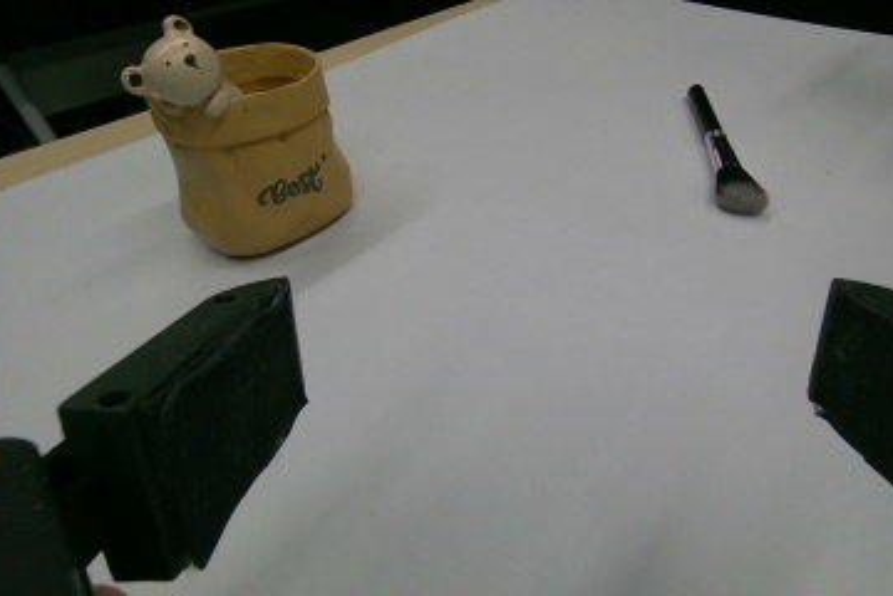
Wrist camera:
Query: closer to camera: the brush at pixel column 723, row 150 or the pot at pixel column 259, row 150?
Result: That's the pot.
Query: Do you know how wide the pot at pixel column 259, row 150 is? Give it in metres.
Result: Best guess: 0.074 m.
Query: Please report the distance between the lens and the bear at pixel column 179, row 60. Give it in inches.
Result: 7.9 in from the camera.
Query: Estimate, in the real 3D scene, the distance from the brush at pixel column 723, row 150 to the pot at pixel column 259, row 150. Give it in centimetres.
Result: Close to 24.9 cm.
